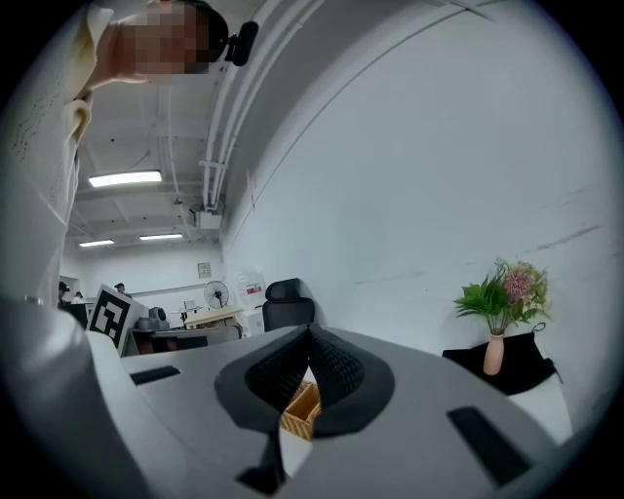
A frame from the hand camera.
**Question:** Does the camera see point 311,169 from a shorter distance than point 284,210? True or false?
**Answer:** True

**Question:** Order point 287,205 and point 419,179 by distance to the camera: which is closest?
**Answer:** Point 419,179

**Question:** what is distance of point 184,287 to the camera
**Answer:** 143.9 inches

